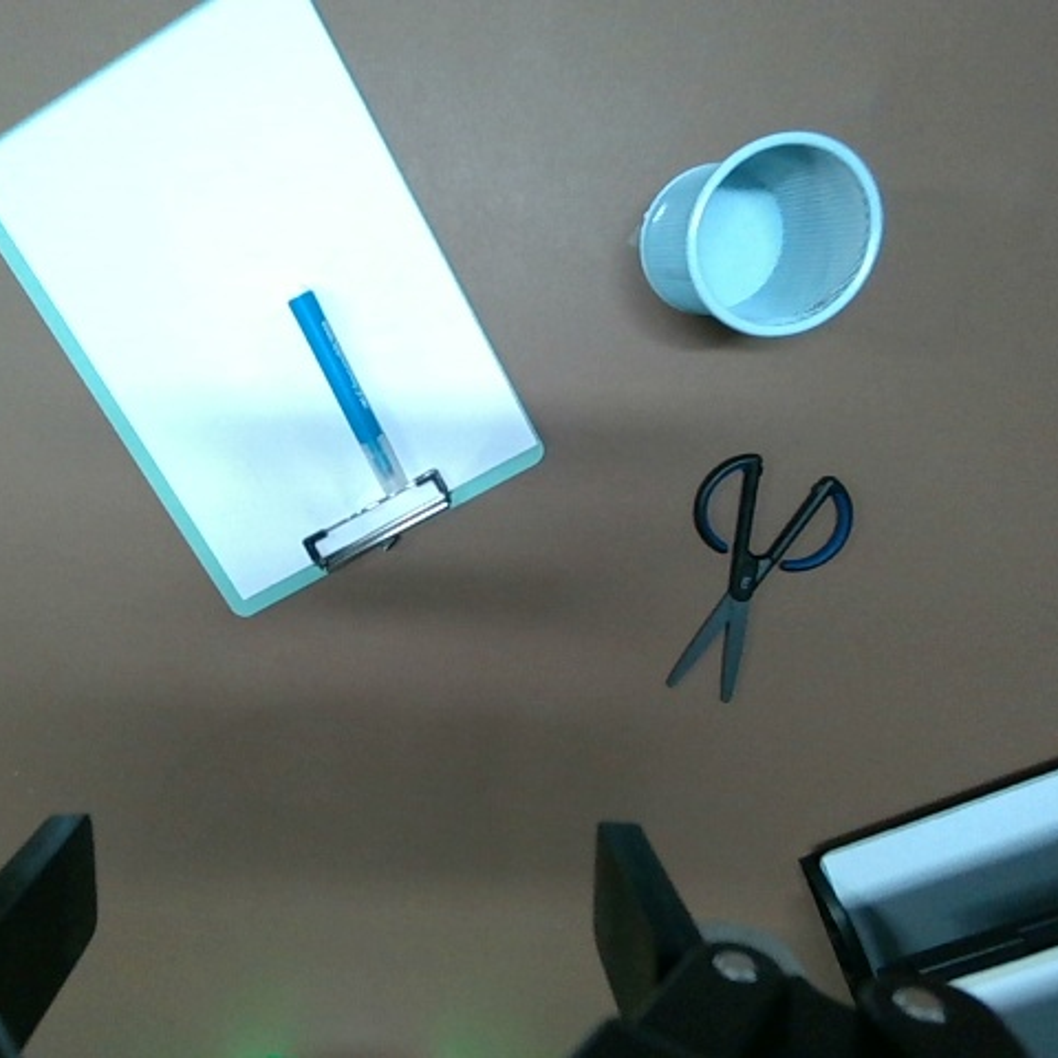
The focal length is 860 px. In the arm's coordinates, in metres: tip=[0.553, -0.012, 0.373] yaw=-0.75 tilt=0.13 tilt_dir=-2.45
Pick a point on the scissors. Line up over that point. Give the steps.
Scissors: pixel (748, 567)
Where the gripper would land: (394, 481)
Gap right in the image ≈ 0.222 m
Gap up in the image ≈ -0.056 m
Image right, in the arm's axes = (cos(yaw), sin(yaw)) = (cos(-0.75), sin(-0.75)) = (0.732, -0.682)
Image up, in the arm's axes = (-sin(yaw), cos(yaw)) = (0.682, 0.732)
Move = gap right · image right + gap up · image up = 0.222 · (0.732, -0.682) + (-0.056) · (0.682, 0.732) = (0.124, -0.192) m
Target = tip + move = (0.553, -0.012) + (0.124, -0.192) = (0.677, -0.204) m
Distance to move = √(0.124² + (-0.192)²) = 0.229 m
Lined up already (within 0.02 m)? 0.229 ≥ 0.02, so no
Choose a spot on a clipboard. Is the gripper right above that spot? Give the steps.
Clipboard: pixel (214, 177)
Where the gripper would land: (394, 481)
Gap right in the image ≈ -0.099 m
Gap up in the image ≈ 0.175 m
Image right, in the arm's axes = (cos(yaw), sin(yaw)) = (cos(-0.75), sin(-0.75)) = (0.732, -0.682)
Image up, in the arm's axes = (-sin(yaw), cos(yaw)) = (0.682, 0.732)
Move = gap right · image right + gap up · image up = -0.099 · (0.732, -0.682) + 0.175 · (0.682, 0.732) = (0.047, 0.196) m
Target = tip + move = (0.553, -0.012) + (0.047, 0.196) = (0.600, 0.184) m
Distance to move = √(0.047² + 0.196²) = 0.202 m
Lined up (within 0.02 m)? 0.202 ≥ 0.02, so no
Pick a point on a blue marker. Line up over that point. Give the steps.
Blue marker: pixel (307, 309)
Where the gripper would land: (394, 481)
Gap right in the image ≈ -0.047 m
Gap up in the image ≈ 0.102 m
Image right, in the arm's axes = (cos(yaw), sin(yaw)) = (cos(-0.75), sin(-0.75)) = (0.732, -0.682)
Image up, in the arm's axes = (-sin(yaw), cos(yaw)) = (0.682, 0.732)
Move = gap right · image right + gap up · image up = -0.047 · (0.732, -0.682) + 0.102 · (0.682, 0.732) = (0.035, 0.107) m
Target = tip + move = (0.553, -0.012) + (0.035, 0.107) = (0.588, 0.095) m
Distance to move = √(0.035² + 0.107²) = 0.113 m
Lined up already (within 0.02 m)? 0.113 ≥ 0.02, so no
